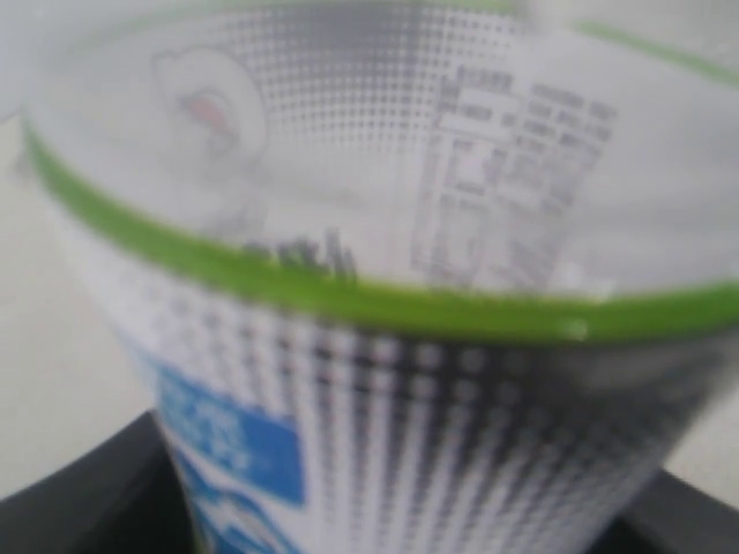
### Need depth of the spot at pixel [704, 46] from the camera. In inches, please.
About 13.9 inches.

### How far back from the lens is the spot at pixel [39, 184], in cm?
It's 32.0 centimeters away.

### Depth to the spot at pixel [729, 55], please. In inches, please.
Somewhere near 13.4 inches.

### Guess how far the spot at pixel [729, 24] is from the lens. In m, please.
Roughly 0.374 meters.

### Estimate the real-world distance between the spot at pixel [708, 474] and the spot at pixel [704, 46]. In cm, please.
Best guess: 28.7 centimeters.

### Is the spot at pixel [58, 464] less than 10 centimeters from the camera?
No

